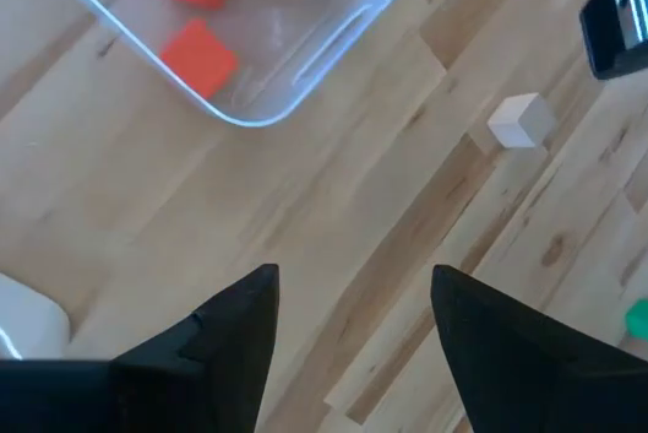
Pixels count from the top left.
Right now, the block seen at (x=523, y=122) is 0.25 metres from the gripper tips.
